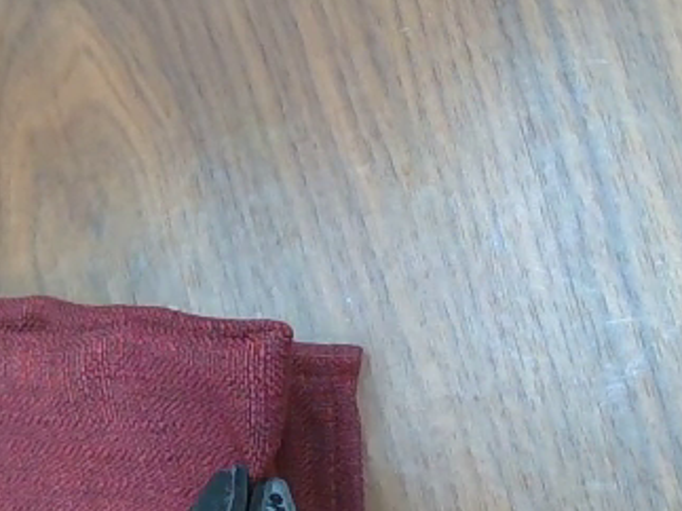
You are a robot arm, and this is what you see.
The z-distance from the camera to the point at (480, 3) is 8.1 inches.
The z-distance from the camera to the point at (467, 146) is 7.8 inches.
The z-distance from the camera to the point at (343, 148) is 8.0 inches.
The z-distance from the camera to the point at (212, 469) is 6.4 inches.
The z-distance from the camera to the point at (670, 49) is 7.8 inches.
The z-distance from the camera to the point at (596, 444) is 7.1 inches.
